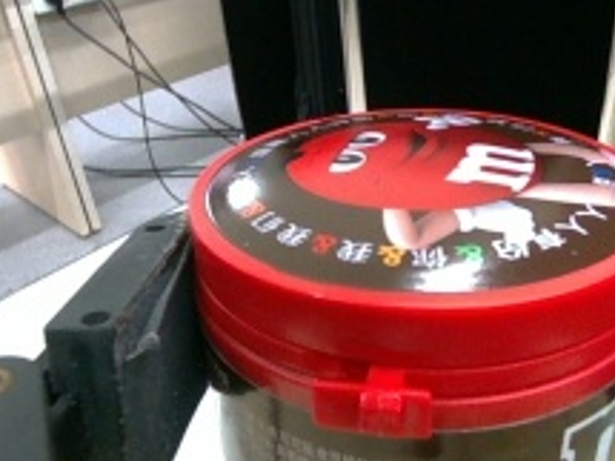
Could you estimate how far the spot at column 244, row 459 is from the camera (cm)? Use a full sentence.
The depth of the spot at column 244, row 459 is 8.5 cm.
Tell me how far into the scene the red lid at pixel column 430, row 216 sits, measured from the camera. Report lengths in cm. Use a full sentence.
The red lid at pixel column 430, row 216 has a depth from the camera of 7.7 cm.
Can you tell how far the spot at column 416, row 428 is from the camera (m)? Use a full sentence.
Looking through the camera, the spot at column 416, row 428 is about 0.066 m away.
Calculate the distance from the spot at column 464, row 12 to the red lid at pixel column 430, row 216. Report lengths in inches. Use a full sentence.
The vector from the spot at column 464, row 12 to the red lid at pixel column 430, row 216 has a length of 46.1 in.
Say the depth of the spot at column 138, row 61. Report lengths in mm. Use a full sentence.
The distance between the lens and the spot at column 138, row 61 is 1542 mm.
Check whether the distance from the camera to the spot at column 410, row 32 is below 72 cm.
Nope
